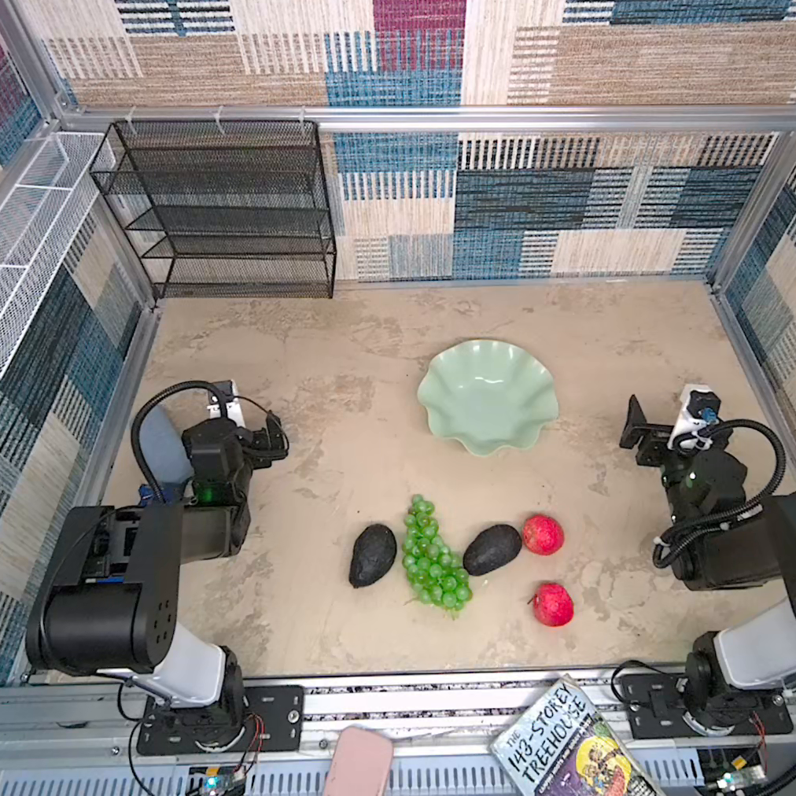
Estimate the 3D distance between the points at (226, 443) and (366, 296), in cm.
54.3
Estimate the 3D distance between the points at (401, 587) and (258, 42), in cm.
82.3
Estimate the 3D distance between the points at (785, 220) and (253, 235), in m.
0.978
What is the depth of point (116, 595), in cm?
46.4
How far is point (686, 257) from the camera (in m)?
1.242
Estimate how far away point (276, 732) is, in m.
0.736
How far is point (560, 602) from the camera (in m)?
0.790
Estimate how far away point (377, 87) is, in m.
0.945
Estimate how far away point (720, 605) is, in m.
0.835
